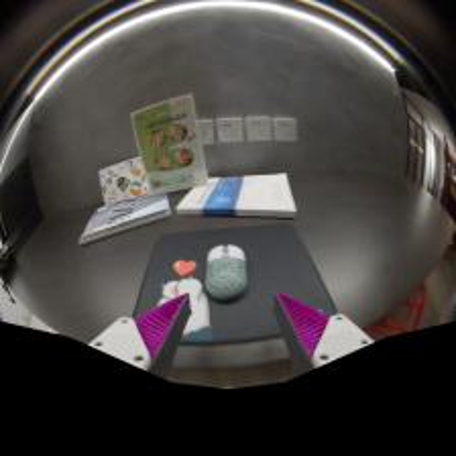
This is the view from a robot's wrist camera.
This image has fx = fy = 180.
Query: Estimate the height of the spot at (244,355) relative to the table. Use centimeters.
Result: 0.0
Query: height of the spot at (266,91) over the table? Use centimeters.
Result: 34.1
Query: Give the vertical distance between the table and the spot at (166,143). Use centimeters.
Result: 18.1
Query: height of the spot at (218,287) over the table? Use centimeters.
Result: 2.8
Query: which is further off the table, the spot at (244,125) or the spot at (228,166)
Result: spot at (244,125)
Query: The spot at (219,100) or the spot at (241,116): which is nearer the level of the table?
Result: spot at (241,116)
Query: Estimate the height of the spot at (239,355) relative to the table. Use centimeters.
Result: 0.0
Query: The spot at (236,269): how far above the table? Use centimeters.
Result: 3.1
